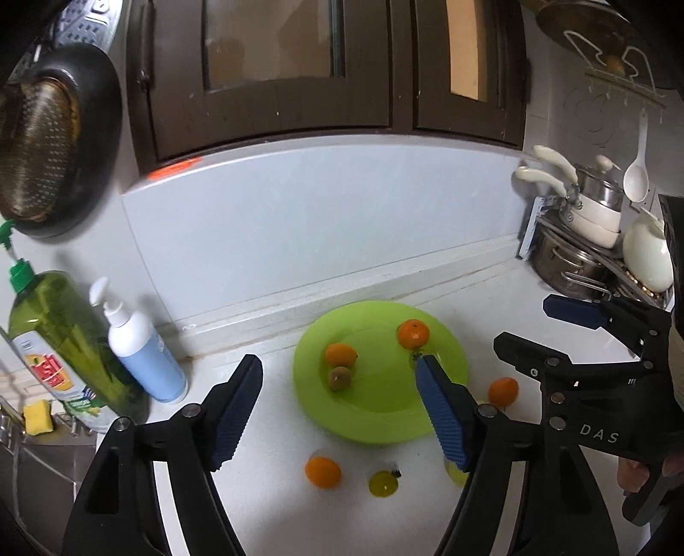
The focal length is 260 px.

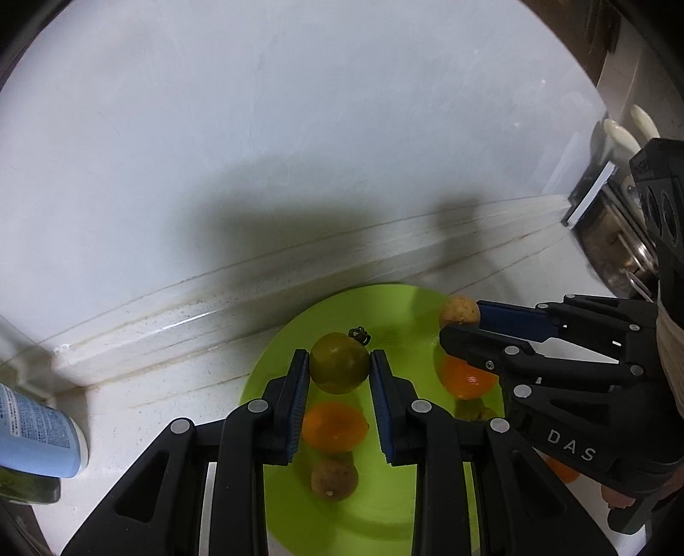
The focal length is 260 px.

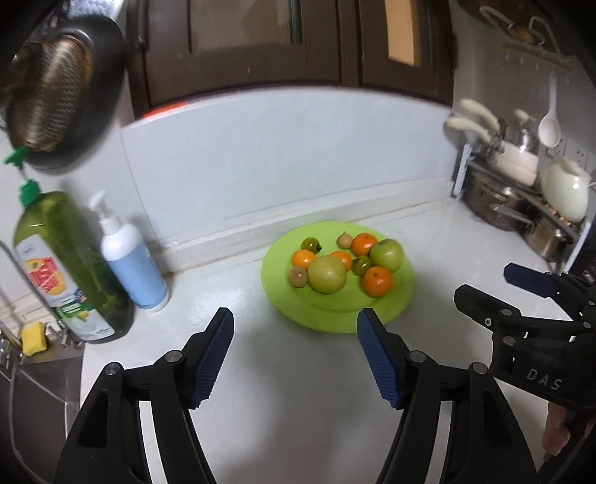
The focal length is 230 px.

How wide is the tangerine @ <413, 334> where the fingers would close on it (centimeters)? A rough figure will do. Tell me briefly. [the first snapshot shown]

I'd put it at 4 cm.

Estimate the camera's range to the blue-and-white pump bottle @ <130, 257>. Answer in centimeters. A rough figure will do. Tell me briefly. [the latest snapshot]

Estimated at 22 cm.

